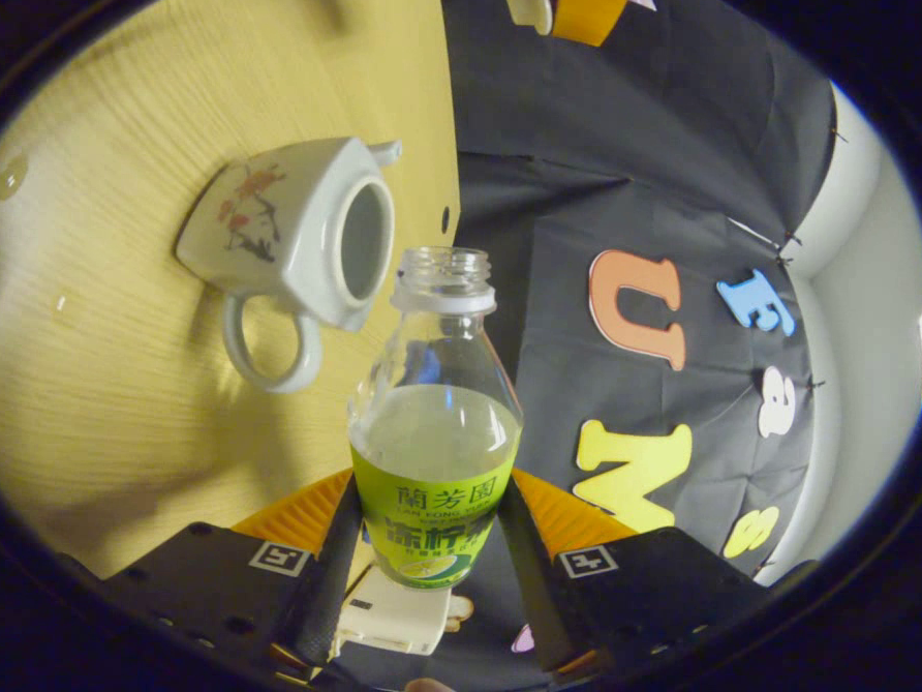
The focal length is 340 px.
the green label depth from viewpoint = 4.0 inches
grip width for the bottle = 2.2 inches
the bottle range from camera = 3.8 inches
